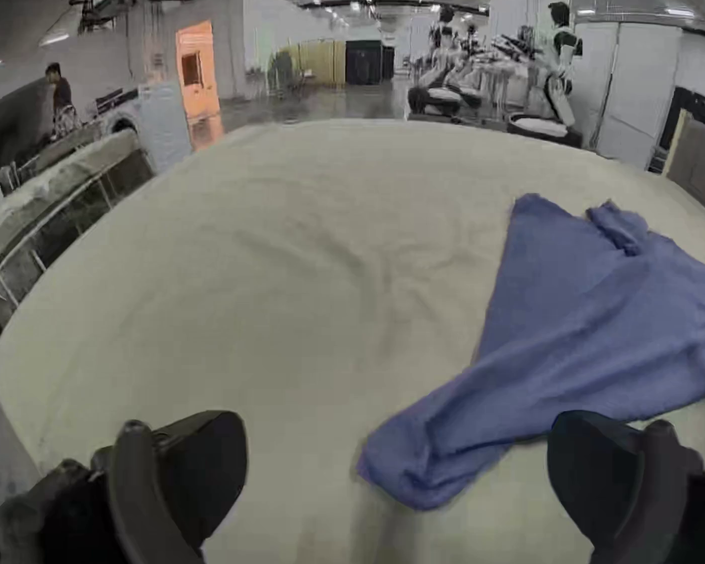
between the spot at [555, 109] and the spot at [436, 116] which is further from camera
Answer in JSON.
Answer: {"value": "spot at [436, 116]"}
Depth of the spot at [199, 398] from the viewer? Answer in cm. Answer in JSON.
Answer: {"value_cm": 20.1}
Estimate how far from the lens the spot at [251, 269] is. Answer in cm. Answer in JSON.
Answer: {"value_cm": 31.3}
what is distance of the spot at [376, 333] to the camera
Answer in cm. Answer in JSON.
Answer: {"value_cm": 23.6}
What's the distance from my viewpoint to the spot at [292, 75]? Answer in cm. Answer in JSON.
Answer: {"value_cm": 476.9}
